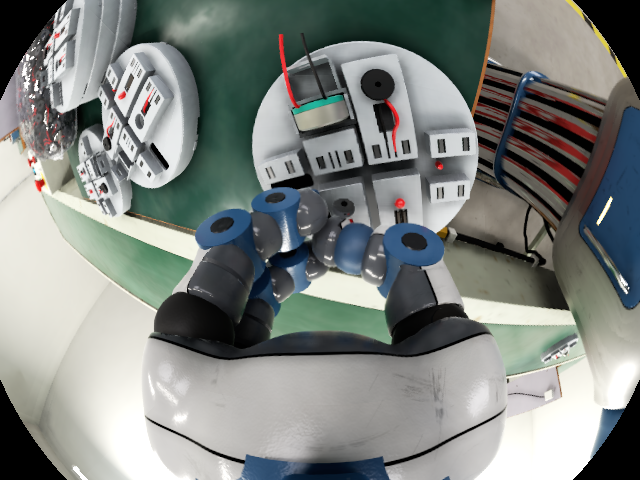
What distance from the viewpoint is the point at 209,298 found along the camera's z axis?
5.0cm

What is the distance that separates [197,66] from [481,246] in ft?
1.167

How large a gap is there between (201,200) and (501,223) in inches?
50.48

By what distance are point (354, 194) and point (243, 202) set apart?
9.3 centimetres

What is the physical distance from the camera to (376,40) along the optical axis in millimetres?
71

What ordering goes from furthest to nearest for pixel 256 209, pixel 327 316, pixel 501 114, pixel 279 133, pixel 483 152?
1. pixel 483 152
2. pixel 501 114
3. pixel 327 316
4. pixel 279 133
5. pixel 256 209

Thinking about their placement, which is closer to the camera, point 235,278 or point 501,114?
point 235,278

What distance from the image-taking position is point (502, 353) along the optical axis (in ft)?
0.871

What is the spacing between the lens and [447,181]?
90 mm

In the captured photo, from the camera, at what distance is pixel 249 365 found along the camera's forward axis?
0.032 metres

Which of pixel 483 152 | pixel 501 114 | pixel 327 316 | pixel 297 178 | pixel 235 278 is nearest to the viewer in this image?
pixel 235 278

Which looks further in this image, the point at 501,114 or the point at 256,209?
the point at 501,114

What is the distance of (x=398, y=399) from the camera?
2.5 cm

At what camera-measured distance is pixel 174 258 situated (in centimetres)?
23.9

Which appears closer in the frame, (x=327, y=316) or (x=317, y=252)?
(x=317, y=252)

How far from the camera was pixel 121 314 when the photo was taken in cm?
131.0

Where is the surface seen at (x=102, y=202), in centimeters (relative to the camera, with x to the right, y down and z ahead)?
(-27.8, -4.8, 16.2)

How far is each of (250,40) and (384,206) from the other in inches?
4.96

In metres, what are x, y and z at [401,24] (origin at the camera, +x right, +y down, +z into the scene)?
(0.042, -0.110, 0.061)

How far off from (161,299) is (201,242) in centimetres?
47.7

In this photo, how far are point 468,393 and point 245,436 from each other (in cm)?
4.1

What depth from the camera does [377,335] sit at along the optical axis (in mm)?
255

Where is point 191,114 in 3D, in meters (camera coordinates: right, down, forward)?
(-0.086, -0.084, 0.105)
